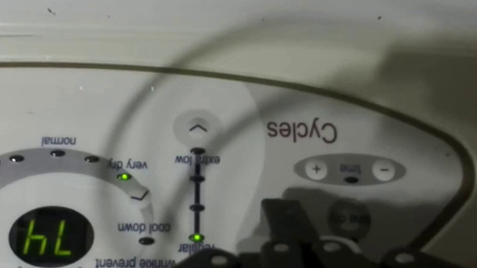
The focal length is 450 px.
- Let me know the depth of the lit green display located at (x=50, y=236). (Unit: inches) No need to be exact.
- 7 in or so.
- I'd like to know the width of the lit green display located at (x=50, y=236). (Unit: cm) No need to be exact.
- I'd estimate 3 cm.
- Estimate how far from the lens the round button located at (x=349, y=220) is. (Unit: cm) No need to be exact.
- Roughly 19 cm.
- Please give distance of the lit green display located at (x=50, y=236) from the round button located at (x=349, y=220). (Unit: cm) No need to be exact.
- Estimated: 12 cm.
